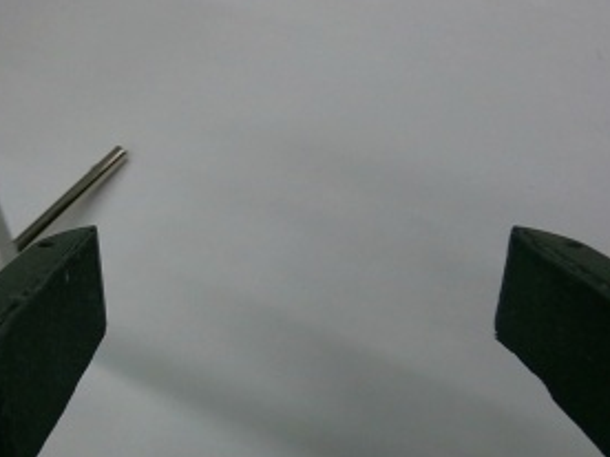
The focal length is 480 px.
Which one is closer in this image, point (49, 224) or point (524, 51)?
point (49, 224)

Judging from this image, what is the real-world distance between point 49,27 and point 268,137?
0.408 feet

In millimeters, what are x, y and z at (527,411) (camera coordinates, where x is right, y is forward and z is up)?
(63, 143, -52)

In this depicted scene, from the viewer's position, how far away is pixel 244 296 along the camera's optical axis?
151 mm

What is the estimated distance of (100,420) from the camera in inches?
5.04

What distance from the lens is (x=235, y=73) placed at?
0.670 ft

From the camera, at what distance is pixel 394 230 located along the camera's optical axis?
0.554 feet

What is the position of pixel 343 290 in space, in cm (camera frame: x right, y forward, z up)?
(1.2, 15.6, -2.0)

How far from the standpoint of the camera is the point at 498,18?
0.239 meters

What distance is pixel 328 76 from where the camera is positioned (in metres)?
0.208

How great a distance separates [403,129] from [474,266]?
6.2 cm

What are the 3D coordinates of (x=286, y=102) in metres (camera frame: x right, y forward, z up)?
(-0.008, 0.197, 0.052)

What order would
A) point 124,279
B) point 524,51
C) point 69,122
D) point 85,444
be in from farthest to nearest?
point 524,51
point 69,122
point 124,279
point 85,444

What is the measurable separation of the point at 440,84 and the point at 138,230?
0.140m

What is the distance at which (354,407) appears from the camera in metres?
0.139

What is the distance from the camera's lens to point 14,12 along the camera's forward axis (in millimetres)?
218

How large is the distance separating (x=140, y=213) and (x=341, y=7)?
14.6 cm

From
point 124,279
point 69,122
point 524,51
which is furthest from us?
point 524,51

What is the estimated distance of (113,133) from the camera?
7.13 inches

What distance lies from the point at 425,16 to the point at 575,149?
3.72 inches

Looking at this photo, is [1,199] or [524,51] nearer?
[1,199]

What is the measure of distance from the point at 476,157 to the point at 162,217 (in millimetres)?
120
